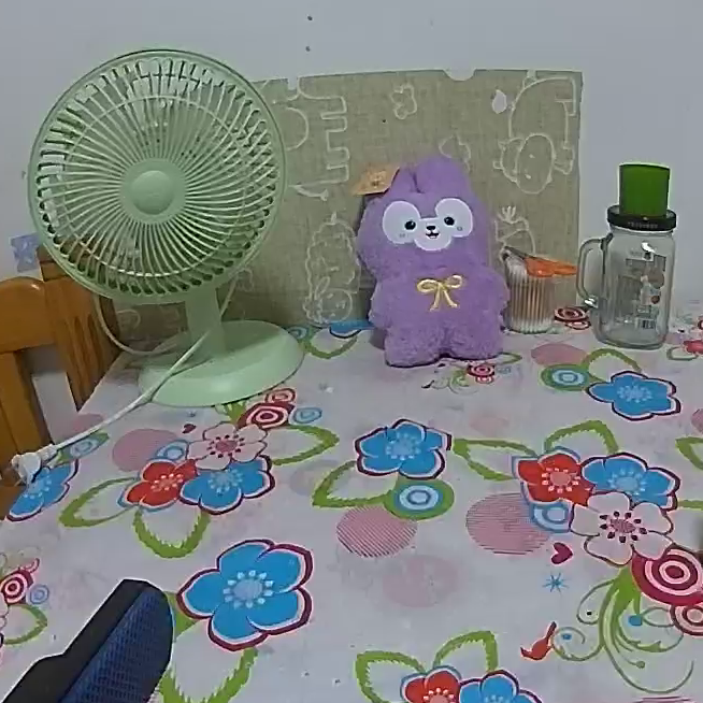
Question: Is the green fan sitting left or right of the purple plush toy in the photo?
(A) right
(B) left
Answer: (B) left

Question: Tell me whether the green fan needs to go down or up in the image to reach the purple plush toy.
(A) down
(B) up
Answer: (A) down

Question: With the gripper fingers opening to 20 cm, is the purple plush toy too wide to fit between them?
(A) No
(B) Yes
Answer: (A) No

